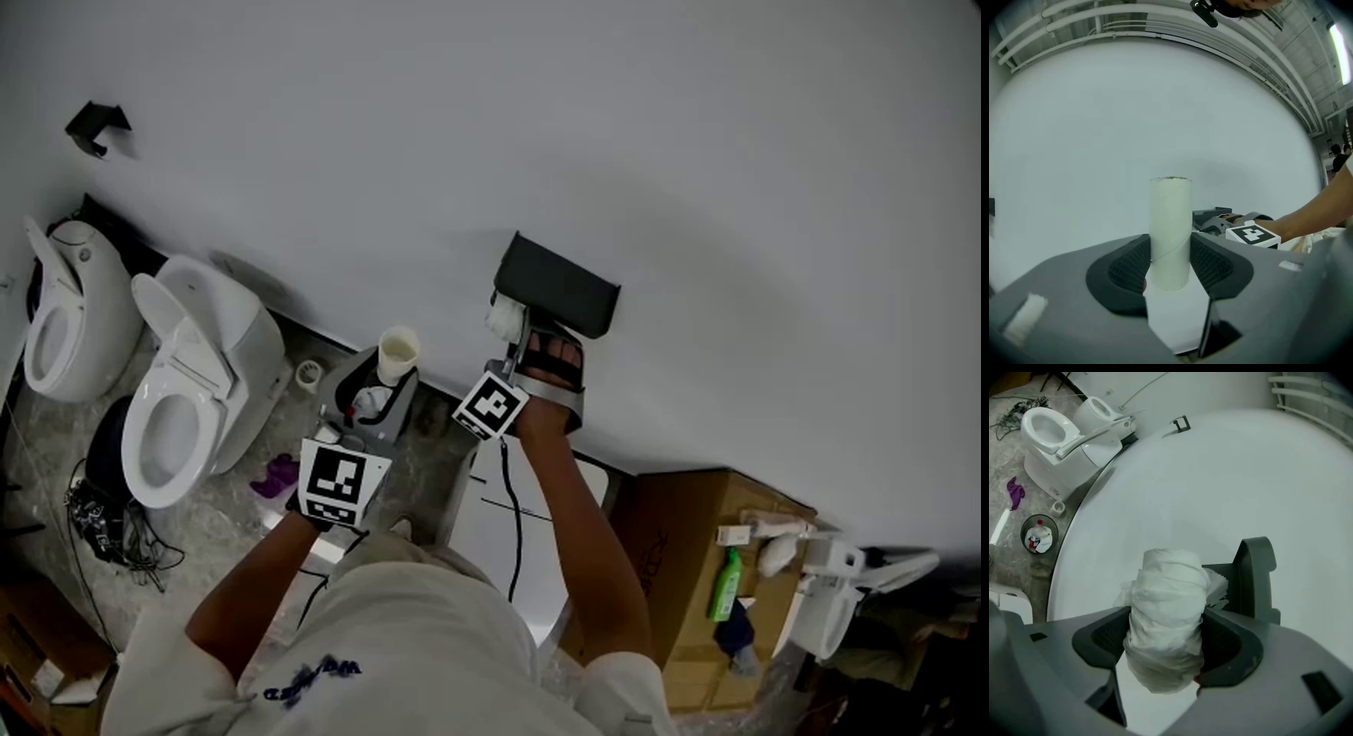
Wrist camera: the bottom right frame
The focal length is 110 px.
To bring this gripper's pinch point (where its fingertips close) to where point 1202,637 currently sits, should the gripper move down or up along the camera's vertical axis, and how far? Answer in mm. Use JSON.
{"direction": "down", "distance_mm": 19}

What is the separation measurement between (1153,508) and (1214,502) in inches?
6.26

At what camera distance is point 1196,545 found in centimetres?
19.4

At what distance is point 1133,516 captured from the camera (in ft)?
1.01

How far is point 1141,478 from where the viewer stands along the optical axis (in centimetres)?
38.9

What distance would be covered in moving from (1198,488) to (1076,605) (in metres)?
0.55

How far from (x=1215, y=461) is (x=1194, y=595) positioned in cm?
37.5

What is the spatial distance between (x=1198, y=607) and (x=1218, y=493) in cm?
23.5

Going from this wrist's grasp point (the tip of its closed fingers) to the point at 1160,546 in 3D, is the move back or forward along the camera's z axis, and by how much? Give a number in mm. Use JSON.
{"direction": "forward", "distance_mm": 119}

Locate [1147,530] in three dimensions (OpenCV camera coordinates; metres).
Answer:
(-0.057, -0.059, 0.258)

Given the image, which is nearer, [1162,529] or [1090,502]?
[1162,529]

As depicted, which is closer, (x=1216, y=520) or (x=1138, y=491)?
(x=1216, y=520)

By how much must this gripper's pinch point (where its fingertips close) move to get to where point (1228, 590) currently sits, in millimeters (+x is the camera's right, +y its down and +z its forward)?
(102, 3, 43)

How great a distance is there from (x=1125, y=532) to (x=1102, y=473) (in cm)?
114.6

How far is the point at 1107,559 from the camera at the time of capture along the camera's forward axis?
11.33 inches

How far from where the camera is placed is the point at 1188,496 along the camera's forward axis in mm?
243

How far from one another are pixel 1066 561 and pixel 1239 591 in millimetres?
745

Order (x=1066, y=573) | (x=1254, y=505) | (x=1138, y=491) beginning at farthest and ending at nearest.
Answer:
(x=1066, y=573), (x=1138, y=491), (x=1254, y=505)

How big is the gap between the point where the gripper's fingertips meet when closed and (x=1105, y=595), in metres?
0.22

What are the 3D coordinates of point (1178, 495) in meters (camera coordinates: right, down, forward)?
(0.023, -0.152, 0.258)

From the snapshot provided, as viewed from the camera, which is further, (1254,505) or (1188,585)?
(1254,505)

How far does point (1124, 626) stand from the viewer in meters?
0.07

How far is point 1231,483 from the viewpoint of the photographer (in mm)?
206

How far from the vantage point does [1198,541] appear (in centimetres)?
19.6

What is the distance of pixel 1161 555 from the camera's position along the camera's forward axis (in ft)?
0.27

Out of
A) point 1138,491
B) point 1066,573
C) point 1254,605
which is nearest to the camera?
point 1254,605

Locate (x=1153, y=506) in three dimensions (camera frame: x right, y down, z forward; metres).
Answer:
(-0.048, -0.132, 0.282)
